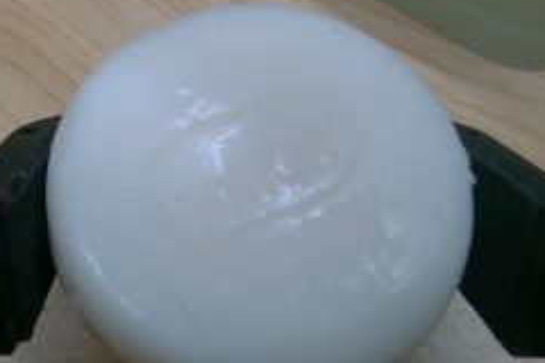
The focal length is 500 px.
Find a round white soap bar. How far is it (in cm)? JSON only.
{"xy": [260, 180], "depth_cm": 6.7}
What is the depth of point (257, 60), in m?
0.08
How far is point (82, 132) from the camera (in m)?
0.07
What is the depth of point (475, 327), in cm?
10.0
